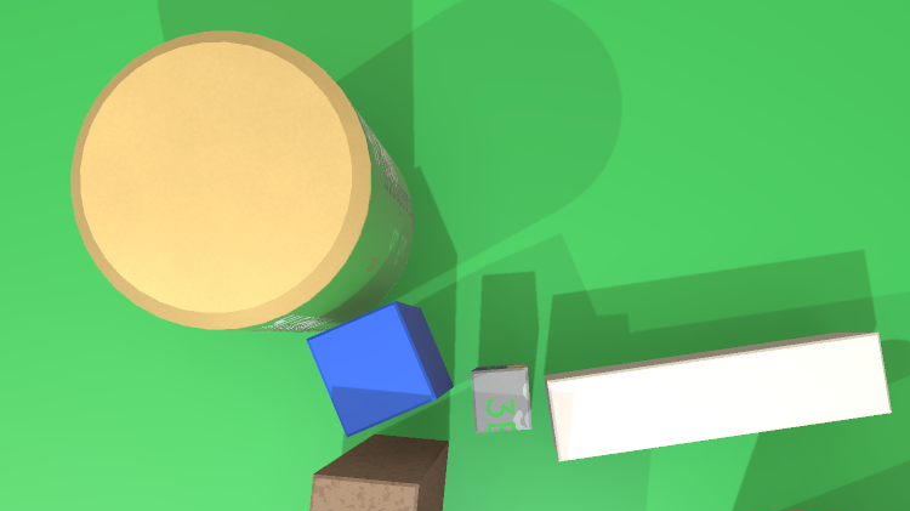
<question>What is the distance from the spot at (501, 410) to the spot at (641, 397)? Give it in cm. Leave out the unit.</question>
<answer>4.2</answer>
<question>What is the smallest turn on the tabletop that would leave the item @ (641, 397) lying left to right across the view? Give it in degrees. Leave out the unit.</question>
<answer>8</answer>
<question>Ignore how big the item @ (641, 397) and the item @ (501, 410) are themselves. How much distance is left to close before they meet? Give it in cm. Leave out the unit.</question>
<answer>0.6</answer>
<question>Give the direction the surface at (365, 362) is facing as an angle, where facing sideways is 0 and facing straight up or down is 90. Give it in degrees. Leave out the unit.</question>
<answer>90</answer>
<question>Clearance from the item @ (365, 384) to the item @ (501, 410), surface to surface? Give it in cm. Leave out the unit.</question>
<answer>0.9</answer>
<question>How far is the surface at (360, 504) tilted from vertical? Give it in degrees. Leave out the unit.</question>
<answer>90</answer>
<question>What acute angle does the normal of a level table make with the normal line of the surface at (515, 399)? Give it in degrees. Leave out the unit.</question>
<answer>0</answer>
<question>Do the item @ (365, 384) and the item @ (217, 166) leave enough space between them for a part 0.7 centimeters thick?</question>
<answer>no</answer>
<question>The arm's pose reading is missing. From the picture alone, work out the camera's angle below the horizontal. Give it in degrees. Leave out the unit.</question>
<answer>84</answer>
